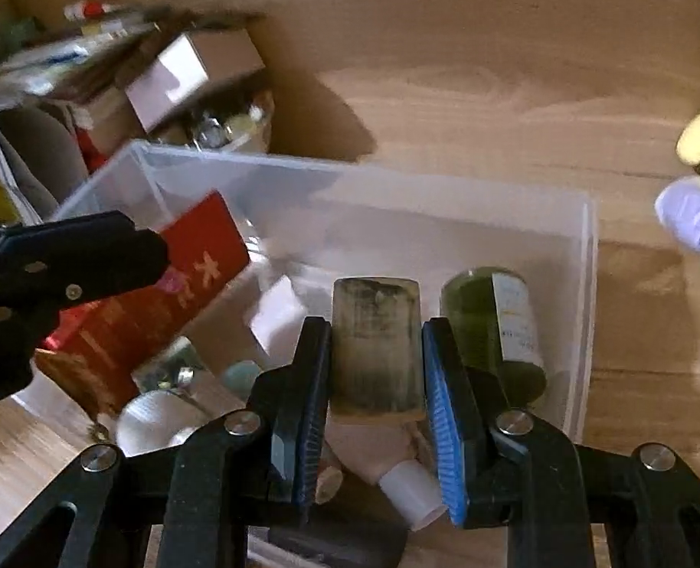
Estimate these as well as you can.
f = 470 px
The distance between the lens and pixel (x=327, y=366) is four inches.
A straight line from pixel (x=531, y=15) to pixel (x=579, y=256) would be six inches long.
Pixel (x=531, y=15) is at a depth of nine inches.
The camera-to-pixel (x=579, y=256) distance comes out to six inches.
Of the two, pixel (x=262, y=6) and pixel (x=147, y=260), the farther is pixel (x=262, y=6).
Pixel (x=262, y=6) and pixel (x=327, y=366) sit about eleven inches from each other.
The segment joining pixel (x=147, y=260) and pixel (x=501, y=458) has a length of five inches.
